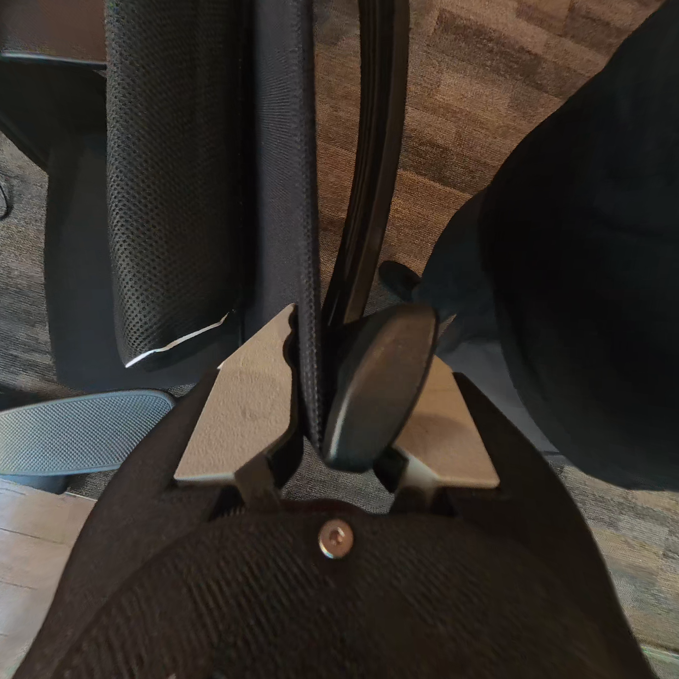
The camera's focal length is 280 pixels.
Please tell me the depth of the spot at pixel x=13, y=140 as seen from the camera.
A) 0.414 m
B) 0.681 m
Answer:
B
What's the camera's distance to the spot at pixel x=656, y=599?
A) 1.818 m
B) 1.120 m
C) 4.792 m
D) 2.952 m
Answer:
B
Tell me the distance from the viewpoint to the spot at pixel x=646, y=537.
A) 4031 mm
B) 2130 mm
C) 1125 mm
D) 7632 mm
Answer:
C
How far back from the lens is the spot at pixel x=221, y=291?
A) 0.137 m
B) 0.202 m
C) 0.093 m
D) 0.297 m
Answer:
B
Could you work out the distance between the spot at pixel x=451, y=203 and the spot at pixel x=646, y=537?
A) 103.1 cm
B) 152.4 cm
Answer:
B
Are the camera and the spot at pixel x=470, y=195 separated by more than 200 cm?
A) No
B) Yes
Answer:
A
